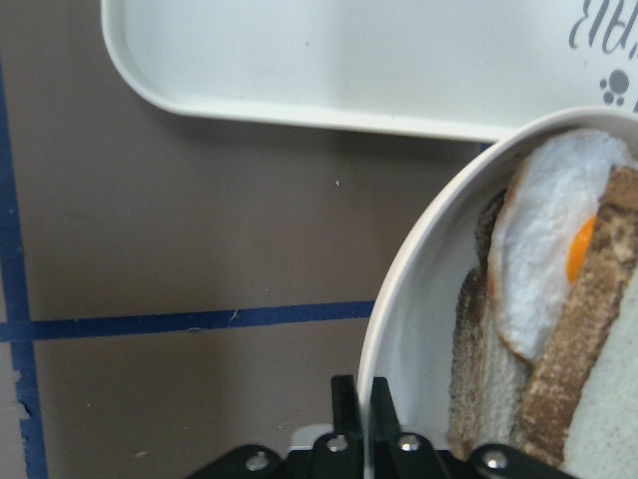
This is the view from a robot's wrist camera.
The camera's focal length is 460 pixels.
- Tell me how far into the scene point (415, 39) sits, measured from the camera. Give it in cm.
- About 23 cm
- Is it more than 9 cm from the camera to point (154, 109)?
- Yes
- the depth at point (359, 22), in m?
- About 0.22 m
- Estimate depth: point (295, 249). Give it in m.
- About 0.24 m
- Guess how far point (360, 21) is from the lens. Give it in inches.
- About 9 in
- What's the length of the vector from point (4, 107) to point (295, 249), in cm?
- About 14 cm
